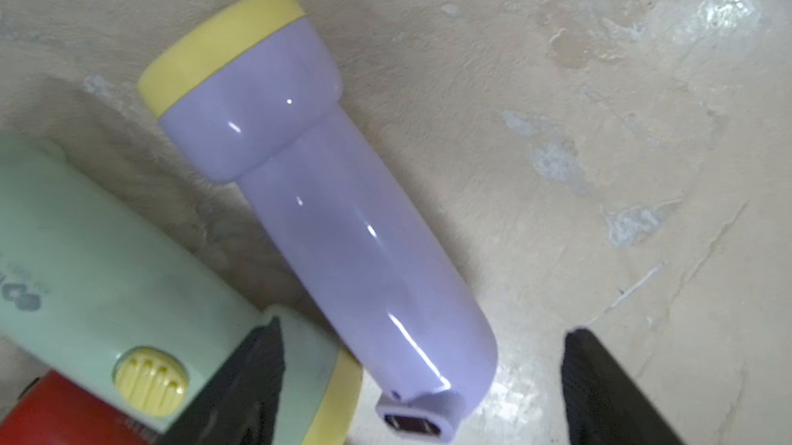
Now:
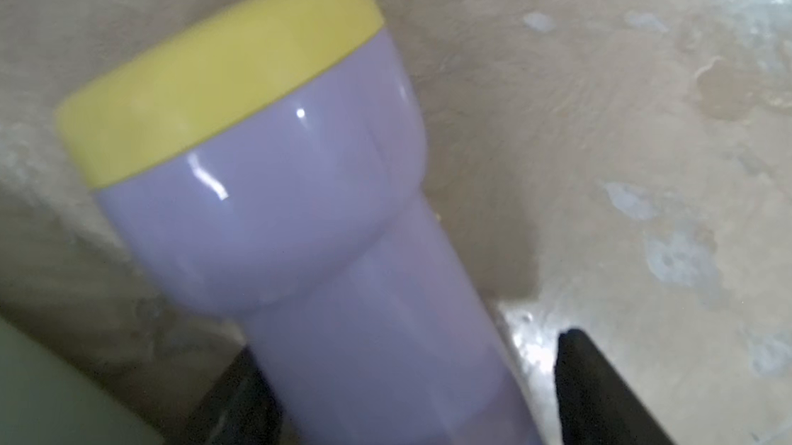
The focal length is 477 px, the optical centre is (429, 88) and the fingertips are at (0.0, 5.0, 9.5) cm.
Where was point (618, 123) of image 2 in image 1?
[506, 72]
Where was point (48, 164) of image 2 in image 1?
[142, 108]
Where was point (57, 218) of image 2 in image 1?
[147, 145]
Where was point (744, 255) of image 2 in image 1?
[596, 158]
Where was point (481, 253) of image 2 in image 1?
[425, 161]
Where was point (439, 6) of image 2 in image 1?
[390, 1]
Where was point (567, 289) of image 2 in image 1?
[482, 185]
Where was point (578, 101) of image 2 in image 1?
[479, 58]
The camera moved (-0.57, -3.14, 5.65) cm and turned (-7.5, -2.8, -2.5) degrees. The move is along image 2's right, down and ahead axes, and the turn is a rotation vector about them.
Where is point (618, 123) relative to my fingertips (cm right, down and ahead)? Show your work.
In image 1: (506, 72)
Lens distortion: small
Without the rotation = (506, 72) rotated by (7.5, 2.8, 2.5) degrees = (533, 12)
Parallax in y = 12 − 123 = -111 px
Pixels from centre = 12 − 88 = -76 px
Depth = (focal length × move down − pixels from centre × move ahead) ÷ parallax = (477 × (-3.14) − (-76) × 5.65) ÷ (-111) = (-1497.78 − (-429.4)) ÷ (-111) = -1068.38 ÷ (-111) = 9.6 cm
Right of the camera = (x − centre x) × depth ÷ focal length = (618 − 429) × 9.6 ÷ 477 = 3.8 cm
Down from the camera = (y − centre y) × depth ÷ focal length = (123 − 88) × 9.6 ÷ 477 = 0.7 cm
Offset = (right, down, depth) − fingertips = (3.8, 0.7, 9.6) − (0.0, 5.0, 9.5) = (3.8, -4.3, 0.1) cm
Between the fingers? no
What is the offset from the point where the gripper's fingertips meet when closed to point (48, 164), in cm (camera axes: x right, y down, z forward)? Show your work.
In image 1: (142, 108)
Lens distortion: small
Without the rotation = (142, 108) rotated by (7.5, 2.8, 2.5) degrees = (172, 34)
Parallax in y = 34 − 164 = -130 px
Pixels from centre = 34 − 88 = -54 px
Depth = (focal length × move down − pixels from centre × move ahead) ÷ parallax = (477 × (-3.14) − (-54) × 5.65) ÷ (-130) = (-1497.78 − (-305.1)) ÷ (-130) = -1192.68 ÷ (-130) = 9.2 cm
Right of the camera = (x − centre x) × depth ÷ focal length = (48 − 429) × 9.2 ÷ 477 = -7.3 cm
Down from the camera = (y − centre y) × depth ÷ focal length = (164 − 88) × 9.2 ÷ 477 = 1.5 cm
Offset = (right, down, depth) − fingertips = (-7.3, 1.5, 9.2) − (0.0, 5.0, 9.5) = (-7.3, -3.5, -0.3) cm
Between the fingers? no
